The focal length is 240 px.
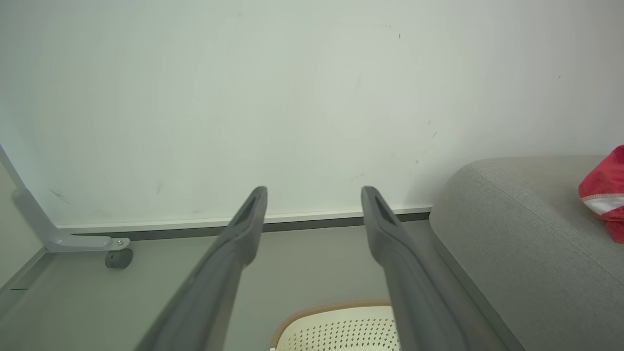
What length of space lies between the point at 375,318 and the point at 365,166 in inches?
15.86

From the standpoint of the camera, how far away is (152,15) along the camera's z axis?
0.440m

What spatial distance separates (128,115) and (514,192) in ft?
2.881

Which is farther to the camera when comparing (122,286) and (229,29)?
(122,286)

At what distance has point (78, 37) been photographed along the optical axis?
17.07 inches

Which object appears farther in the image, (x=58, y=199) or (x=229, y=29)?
(x=58, y=199)

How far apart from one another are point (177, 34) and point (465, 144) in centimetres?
81.0

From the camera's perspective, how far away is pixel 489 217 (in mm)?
515

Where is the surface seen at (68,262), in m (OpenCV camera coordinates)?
(-0.691, 0.217, 0.624)

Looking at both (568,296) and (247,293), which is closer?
(568,296)

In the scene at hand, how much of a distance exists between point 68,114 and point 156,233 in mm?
377

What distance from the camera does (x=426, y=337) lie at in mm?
65

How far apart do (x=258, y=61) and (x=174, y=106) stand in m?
0.218

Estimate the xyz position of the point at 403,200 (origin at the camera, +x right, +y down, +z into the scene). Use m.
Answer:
(0.307, 0.052, 0.807)

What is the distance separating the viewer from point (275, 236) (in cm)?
76.8

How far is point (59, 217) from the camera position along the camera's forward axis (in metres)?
0.627

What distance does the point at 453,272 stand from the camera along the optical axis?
63.3 centimetres

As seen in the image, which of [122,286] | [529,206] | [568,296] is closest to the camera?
[568,296]

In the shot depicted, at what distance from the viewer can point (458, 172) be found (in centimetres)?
62.2

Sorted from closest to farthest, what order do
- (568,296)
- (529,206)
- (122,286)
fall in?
(568,296), (529,206), (122,286)

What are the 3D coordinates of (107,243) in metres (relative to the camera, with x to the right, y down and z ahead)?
(-0.556, 0.159, 0.613)

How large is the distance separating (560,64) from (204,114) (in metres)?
0.978

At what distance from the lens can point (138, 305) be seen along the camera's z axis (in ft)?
1.809
